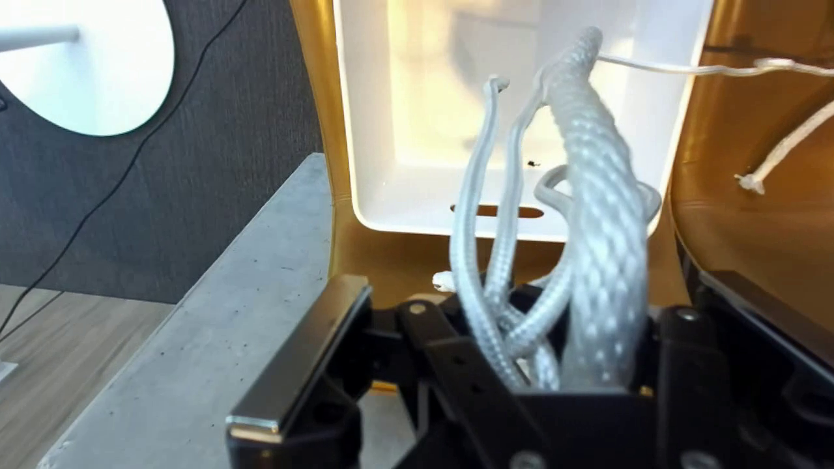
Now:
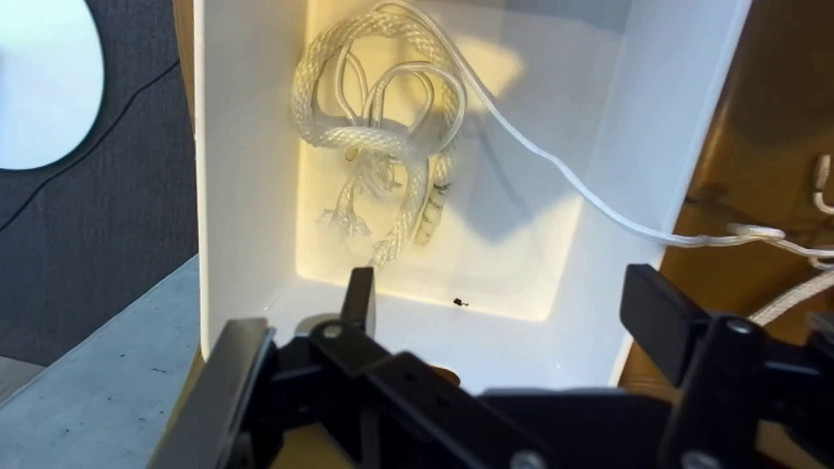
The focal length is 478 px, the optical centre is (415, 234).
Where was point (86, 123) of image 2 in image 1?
[166, 83]
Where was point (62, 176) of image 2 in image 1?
[152, 135]
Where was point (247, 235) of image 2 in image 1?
[368, 124]
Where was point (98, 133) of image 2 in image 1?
[178, 90]
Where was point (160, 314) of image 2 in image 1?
[272, 230]
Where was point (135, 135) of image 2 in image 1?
[208, 88]
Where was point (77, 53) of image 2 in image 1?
[146, 19]
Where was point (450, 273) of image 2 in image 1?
[522, 142]
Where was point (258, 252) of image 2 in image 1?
[375, 139]
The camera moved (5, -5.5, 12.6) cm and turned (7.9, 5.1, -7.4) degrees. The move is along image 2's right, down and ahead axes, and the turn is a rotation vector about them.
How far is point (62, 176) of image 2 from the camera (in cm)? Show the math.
Same point in image 1: (152, 135)
Lens distortion: small
Without the rotation = (152, 135) rotated by (-7.9, -5.1, 7.4) degrees = (112, 162)
Parallax in x = 112 - 62 = 50 px
Pixels from centre = 112 - 415 = -303 px
Depth = (focal length · move right - pixels from centre · move ahead) / parallax = (478 · 5 - (-303) · 12.6) / 50 = (2390 - (-3817.8)) / 50 = 6207.8 / 50 = 124.2 cm
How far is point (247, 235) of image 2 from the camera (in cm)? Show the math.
Same point in image 1: (368, 124)
Lens distortion: small
Without the rotation = (368, 124) rotated by (-7.9, -5.1, 7.4) degrees = (336, 183)
Parallax in x = 336 - 247 = 89 px
Pixels from centre = 336 - 415 = -79 px
Depth = (focal length · move right - pixels from centre · move ahead) / parallax = (478 · 5 - (-79) · 12.6) / 89 = (2390 - (-995.4)) / 89 = 3385.4 / 89 = 38.0 cm
